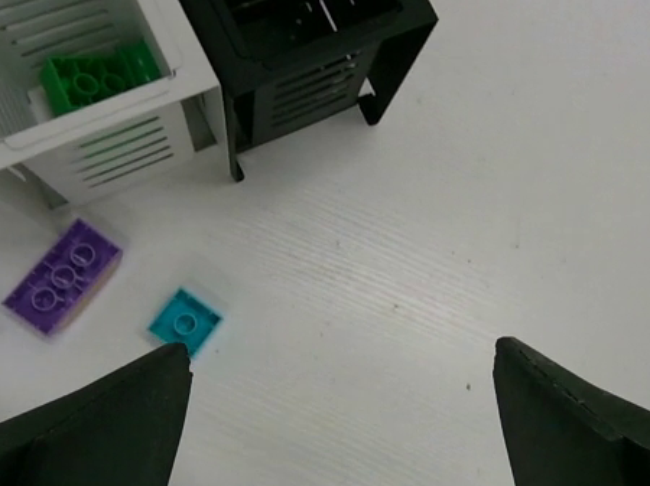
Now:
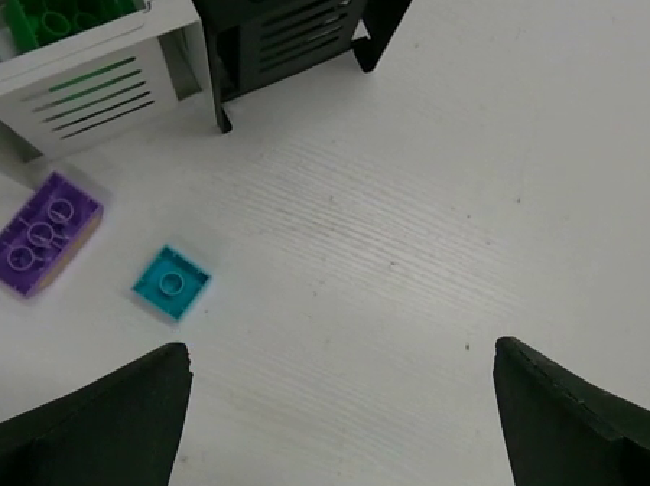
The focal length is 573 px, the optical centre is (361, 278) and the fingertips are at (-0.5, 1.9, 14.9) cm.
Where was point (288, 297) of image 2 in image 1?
[295, 338]
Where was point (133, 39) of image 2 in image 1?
[158, 103]
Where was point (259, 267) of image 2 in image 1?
[268, 309]
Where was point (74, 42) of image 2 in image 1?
[105, 106]
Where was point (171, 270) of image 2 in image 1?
[185, 311]
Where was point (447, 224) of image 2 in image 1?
[447, 268]
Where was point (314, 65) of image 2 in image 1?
[322, 119]
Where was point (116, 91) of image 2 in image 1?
[139, 146]
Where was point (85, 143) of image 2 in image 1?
[108, 191]
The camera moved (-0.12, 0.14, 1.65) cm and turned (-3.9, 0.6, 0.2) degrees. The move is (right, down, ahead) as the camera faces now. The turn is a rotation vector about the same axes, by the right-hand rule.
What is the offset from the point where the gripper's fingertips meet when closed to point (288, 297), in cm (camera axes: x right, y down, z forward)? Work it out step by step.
In image 1: (295, 338)
Lens distortion: small
Corrected for the turn = (295, 338) rotated by (3.9, -0.6, -0.2) degrees = (289, 299)
Disparity in y = 299 - 297 = 2 px, too small to triangulate
Estimated depth ≈ 35.1 cm
Right of the camera = (x - centre x) * depth / focal length = (288 - 361) * 35.1 / 573 = -4.5 cm
Down from the camera = (y - centre y) * depth / focal length = (297 - 278) * 35.1 / 573 = 1.2 cm
Offset = (right, down, depth) - fingertips = (-4.5, 1.2, 35.1) - (-0.5, 1.9, 14.9) = (-4.0, -0.7, 20.2) cm
If I closed now, would that point be between the fingertips? no
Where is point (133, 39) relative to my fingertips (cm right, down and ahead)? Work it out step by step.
In image 1: (158, 103)
Lens distortion: small
Corrected for the turn = (158, 103) rotated by (3.9, -0.6, -0.2) degrees = (146, 59)
Disparity in y = 59 - 39 = 20 px
Pixels from centre = 59 - 278 = -219 px
Depth = (focal length * move down - pixels from centre * move ahead) / disparity = (573 * 0.14 - (-219) * 1.65) / 20 = (80.22 - (-361.35)) / 20 = 441.57 / 20 = 22.1 cm
Right of the camera = (x - centre x) * depth / focal length = (133 - 361) * 22.1 / 573 = -8.8 cm
Down from the camera = (y - centre y) * depth / focal length = (39 - 278) * 22.1 / 573 = -9.2 cm
Offset = (right, down, depth) - fingertips = (-8.8, -9.2, 22.1) - (-0.5, 1.9, 14.9) = (-8.3, -11.1, 7.2) cm
If I closed now, would that point be between the fingertips? no
